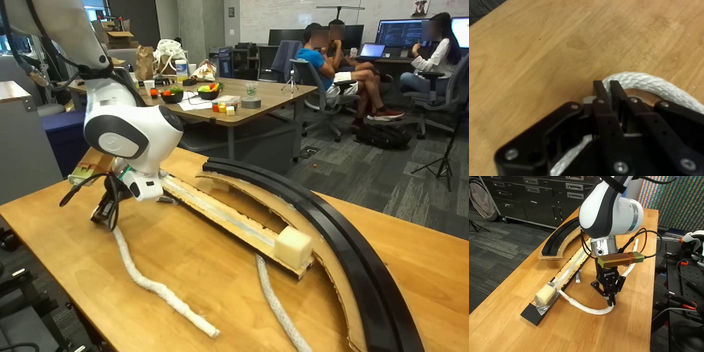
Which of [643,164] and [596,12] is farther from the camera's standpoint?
[596,12]

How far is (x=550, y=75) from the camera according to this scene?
0.648 ft

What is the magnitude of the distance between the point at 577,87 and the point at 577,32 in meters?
0.072

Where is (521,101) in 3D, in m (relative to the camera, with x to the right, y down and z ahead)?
(-0.067, 0.014, 0.183)

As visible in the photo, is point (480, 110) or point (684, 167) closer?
point (684, 167)

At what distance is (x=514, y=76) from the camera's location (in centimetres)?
19.2

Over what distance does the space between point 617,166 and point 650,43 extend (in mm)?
197

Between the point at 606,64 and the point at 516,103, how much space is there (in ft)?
0.359

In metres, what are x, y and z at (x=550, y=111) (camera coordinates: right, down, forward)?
(-0.037, 0.024, 0.184)

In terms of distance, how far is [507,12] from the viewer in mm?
220

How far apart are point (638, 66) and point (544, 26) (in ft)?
0.405

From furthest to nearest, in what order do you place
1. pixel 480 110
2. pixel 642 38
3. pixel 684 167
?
1. pixel 642 38
2. pixel 480 110
3. pixel 684 167

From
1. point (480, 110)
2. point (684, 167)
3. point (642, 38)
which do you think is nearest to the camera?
point (684, 167)

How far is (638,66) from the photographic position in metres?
0.217

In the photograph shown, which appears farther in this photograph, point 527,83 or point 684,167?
point 527,83

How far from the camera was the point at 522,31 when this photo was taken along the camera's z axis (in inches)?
8.39

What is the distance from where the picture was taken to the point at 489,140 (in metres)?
0.166

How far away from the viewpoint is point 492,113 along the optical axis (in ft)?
0.575

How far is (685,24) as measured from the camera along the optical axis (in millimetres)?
251

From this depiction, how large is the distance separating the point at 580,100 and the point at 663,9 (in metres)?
0.181

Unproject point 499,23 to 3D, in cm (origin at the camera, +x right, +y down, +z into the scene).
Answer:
(-10.4, -7.8, 21.3)

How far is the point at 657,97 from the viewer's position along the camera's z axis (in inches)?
7.80
